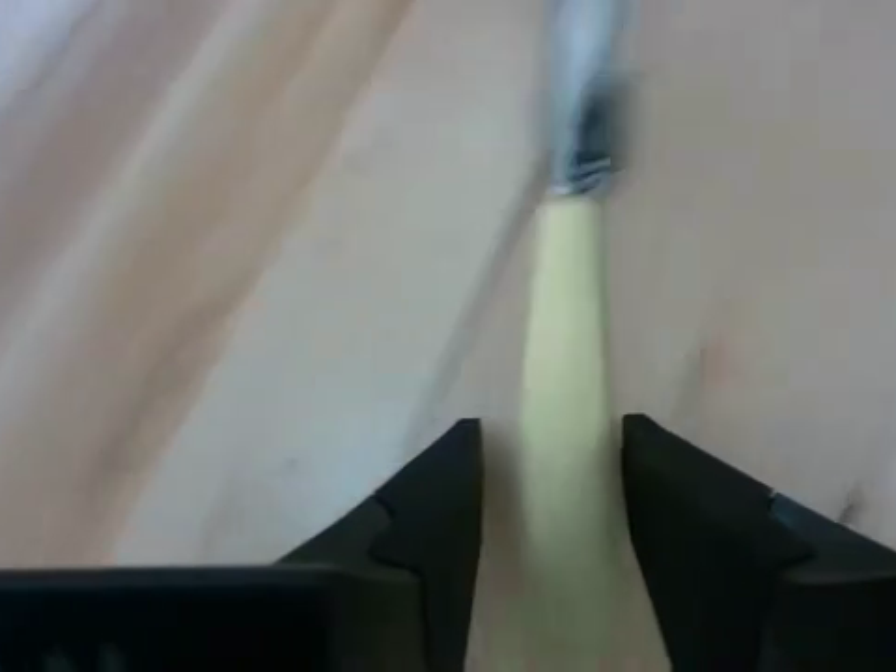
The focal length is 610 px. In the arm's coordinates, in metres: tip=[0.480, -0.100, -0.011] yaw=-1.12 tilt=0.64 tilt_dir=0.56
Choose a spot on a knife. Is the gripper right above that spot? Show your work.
Knife: at (570, 355)
Going straight down, the gripper lands at: (552, 447)
Error right in the picture ≈ 0.003 m
Error up in the picture ≈ 0.013 m
Picture right, in the arm's axes = (cos(yaw), sin(yaw)) = (cos(-1.12), sin(-1.12)) = (0.436, -0.900)
Picture up, in the arm's axes = (-sin(yaw), cos(yaw)) = (0.900, 0.436)
Move = error right · picture right + error up · picture up = 0.003 · (0.436, -0.900) + 0.013 · (0.900, 0.436) = (0.013, 0.003) m
New position = tip + move = (0.480, -0.100) + (0.013, 0.003) = (0.493, -0.097) m
Distance to move = √(0.013² + 0.003²) = 0.013 m
Lined up (within 0.02 m)? 0.013 < 0.02, so yes
